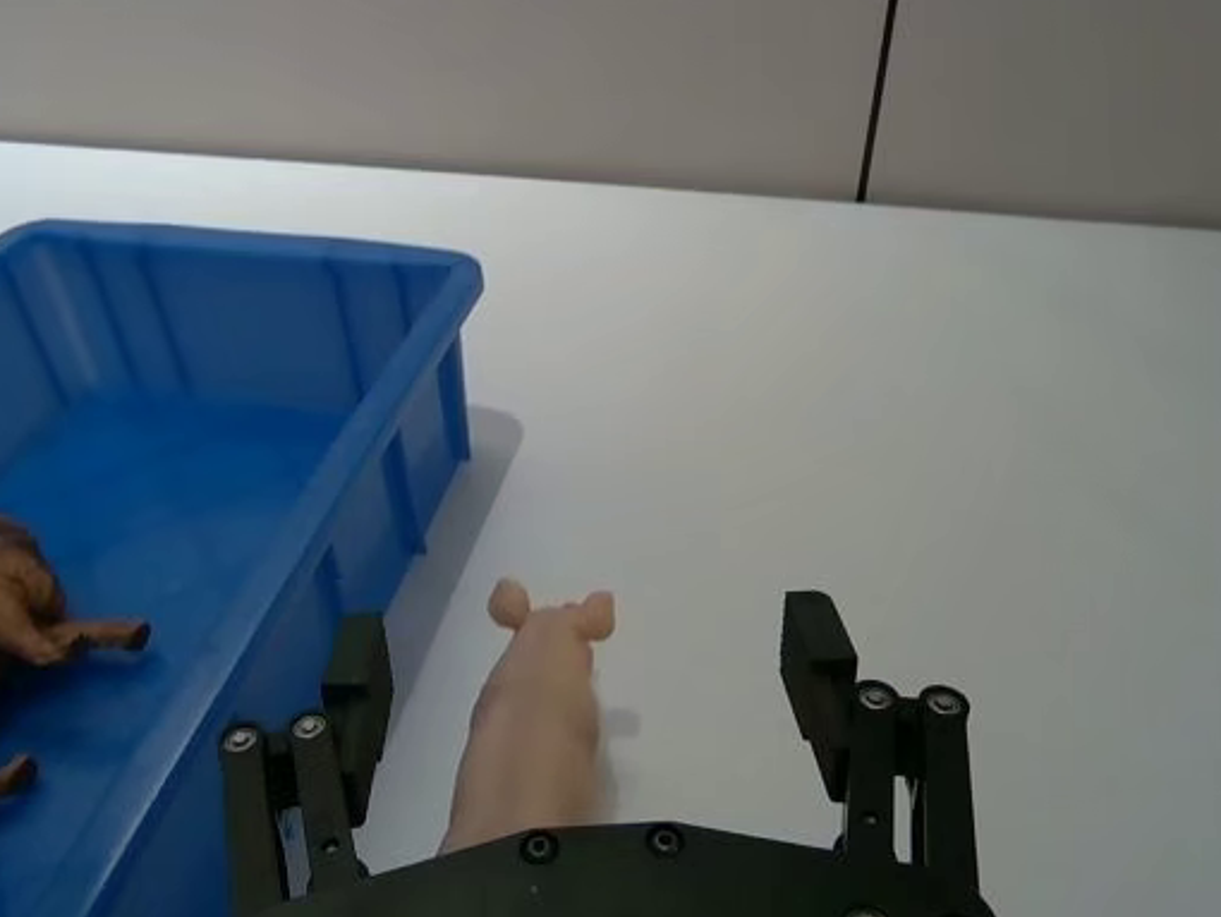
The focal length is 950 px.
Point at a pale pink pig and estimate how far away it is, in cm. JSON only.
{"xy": [537, 724], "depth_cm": 20.0}
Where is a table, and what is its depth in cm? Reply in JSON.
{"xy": [997, 365], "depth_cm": 37.7}
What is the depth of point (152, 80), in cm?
55.8
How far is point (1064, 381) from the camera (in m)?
0.367
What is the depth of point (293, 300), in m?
0.330
